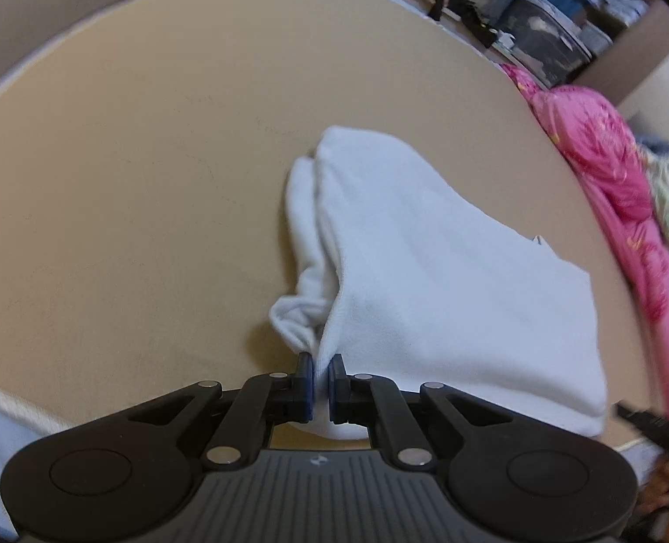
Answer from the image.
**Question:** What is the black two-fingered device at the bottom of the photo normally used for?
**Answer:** Grasping and holding objects

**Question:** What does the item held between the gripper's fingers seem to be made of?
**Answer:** It seems to be made of soft fabric.

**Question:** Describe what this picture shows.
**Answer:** A black gripper pinches the edge of a folded white cloth lying on a tan surface, with bright pink fabric and some clutter in the background.

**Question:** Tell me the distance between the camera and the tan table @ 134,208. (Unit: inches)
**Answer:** around 8.1 inches

